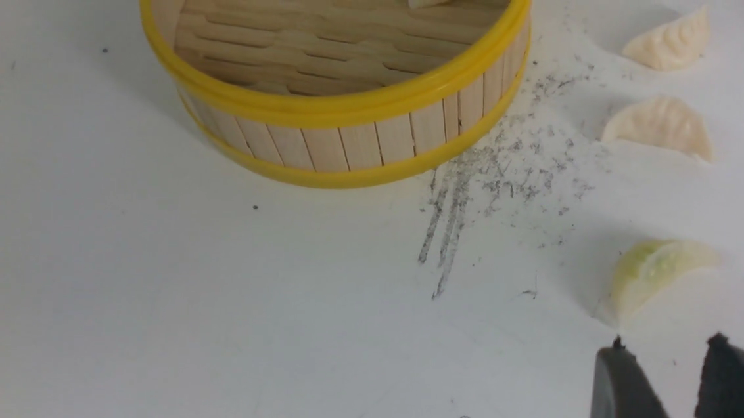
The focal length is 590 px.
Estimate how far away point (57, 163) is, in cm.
37.2
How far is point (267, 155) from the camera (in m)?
0.333
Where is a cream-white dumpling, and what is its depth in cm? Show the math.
Pixel: (667, 48)
Opposite edges: (638, 62), (709, 29)
Apparent size = √((709 − 638)² + (62 − 29)²) = 78 px
Real size ≈ 4.7 cm
Distance from the camera = focal length × real size / apparent size = 590 × 4.7 / 78 = 35.6 cm
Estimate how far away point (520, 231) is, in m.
0.320
